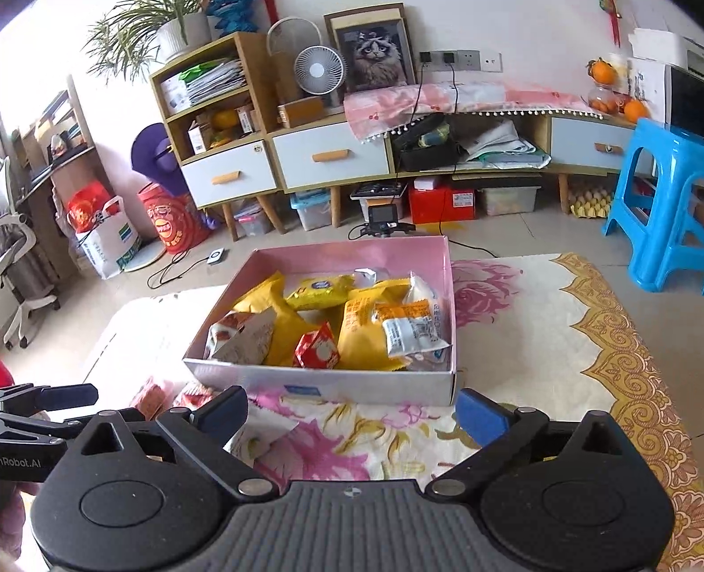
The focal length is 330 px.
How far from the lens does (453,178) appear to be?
1.015 meters

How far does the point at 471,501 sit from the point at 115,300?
164.1cm

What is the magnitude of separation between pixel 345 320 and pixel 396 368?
70 mm

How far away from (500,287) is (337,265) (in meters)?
0.202

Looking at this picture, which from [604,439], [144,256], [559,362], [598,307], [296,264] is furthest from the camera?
[144,256]

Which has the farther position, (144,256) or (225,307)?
(144,256)

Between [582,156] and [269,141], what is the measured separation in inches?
41.98

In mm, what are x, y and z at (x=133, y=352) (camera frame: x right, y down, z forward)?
(-314, 90, 393)

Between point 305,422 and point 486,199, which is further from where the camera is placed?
point 486,199

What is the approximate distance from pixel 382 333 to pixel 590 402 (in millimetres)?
197

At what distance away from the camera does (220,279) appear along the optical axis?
113.2cm

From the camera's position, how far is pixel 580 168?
889 millimetres

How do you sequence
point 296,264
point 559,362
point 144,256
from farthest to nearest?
point 144,256 → point 296,264 → point 559,362

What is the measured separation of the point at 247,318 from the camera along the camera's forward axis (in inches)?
11.65

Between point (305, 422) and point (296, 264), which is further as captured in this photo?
point (296, 264)

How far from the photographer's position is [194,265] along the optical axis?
4.138 ft

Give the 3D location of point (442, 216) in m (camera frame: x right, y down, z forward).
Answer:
(0.313, -0.246, 1.111)

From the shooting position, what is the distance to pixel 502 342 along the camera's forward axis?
289 mm

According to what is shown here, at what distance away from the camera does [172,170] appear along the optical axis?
3.824ft

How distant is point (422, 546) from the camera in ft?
0.124

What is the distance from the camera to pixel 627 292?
27.50 inches

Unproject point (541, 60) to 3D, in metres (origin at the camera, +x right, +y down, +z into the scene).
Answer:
(0.720, -0.893, 0.893)

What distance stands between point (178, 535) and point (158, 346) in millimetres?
432
